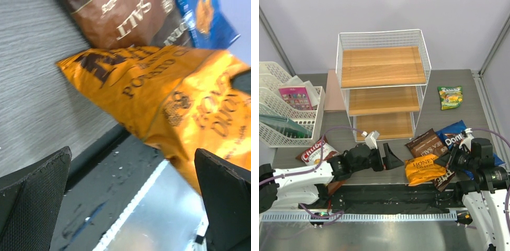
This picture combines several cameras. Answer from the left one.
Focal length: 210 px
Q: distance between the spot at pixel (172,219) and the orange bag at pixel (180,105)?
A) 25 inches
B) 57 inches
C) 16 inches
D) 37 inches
C

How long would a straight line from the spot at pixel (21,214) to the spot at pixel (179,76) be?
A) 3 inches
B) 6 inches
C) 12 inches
B

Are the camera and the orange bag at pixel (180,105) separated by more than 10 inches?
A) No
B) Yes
A

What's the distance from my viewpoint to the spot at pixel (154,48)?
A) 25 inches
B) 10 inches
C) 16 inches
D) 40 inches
B

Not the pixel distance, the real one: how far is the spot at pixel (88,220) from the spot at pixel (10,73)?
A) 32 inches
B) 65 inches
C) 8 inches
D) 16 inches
C

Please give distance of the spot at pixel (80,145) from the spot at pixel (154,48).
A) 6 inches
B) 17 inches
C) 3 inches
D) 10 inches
A

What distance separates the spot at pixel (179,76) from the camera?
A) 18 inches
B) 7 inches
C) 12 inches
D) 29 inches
B

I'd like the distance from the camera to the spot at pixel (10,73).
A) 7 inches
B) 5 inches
A

